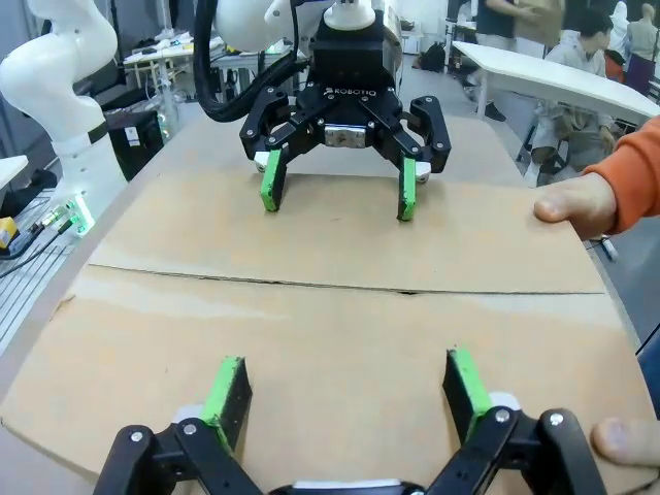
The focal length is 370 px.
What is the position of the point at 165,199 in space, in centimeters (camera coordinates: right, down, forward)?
(-13.0, -4.4, 27.2)

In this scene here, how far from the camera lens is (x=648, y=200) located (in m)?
0.252

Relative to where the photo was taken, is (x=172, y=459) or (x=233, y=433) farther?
(x=233, y=433)

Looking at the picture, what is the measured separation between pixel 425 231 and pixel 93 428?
0.730ft

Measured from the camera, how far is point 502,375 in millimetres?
143

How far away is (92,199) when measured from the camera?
1.935ft

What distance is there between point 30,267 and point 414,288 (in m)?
0.727

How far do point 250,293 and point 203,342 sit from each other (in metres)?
0.039

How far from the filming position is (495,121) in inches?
111.76

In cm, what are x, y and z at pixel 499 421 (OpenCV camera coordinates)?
(4.8, 4.7, 9.1)

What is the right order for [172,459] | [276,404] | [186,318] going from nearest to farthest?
[172,459], [276,404], [186,318]

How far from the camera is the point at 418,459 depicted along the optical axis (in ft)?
0.386

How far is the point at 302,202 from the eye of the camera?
0.263 metres

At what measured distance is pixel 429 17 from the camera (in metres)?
4.014

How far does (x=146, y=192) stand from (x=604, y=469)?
357 millimetres

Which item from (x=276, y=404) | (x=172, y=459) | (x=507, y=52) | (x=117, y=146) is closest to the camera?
(x=172, y=459)

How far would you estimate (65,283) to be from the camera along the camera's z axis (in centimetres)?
34.5

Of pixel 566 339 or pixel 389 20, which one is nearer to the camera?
pixel 566 339

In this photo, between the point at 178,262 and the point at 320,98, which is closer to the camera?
the point at 178,262

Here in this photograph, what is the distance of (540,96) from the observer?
44.22 inches

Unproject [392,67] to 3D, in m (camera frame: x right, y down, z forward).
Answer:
(0.051, -0.155, 0.277)

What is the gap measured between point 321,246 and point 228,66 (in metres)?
1.837

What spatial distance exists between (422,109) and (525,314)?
170mm
